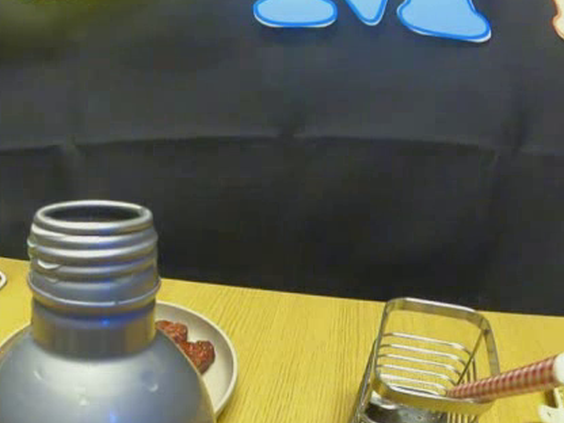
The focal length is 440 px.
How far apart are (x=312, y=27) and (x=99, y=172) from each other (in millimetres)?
363

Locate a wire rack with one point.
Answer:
[414, 403]

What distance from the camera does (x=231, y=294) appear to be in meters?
0.500

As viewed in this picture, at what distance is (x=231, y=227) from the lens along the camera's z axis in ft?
1.906

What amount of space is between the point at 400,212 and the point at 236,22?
0.325 meters

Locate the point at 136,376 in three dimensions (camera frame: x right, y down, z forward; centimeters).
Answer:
(-2.9, 4.0, 8.4)

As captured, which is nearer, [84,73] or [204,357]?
[204,357]

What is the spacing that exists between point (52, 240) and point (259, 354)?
341mm

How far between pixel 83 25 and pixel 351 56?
1.146 ft

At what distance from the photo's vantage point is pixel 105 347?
8.1 cm

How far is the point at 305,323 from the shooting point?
0.443 metres

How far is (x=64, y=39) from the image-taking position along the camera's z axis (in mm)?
525

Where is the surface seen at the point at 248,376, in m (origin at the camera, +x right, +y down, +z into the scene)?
(-0.021, 0.157, 0.355)

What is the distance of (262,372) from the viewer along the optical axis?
14.20 inches

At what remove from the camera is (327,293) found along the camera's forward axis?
595mm

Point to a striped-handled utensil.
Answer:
[502, 381]

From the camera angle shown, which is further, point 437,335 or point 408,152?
point 408,152

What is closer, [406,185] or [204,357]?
[204,357]

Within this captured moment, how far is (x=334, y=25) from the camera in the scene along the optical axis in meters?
0.499

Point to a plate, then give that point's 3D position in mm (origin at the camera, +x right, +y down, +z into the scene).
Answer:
[223, 366], at (-41, 138, 329)
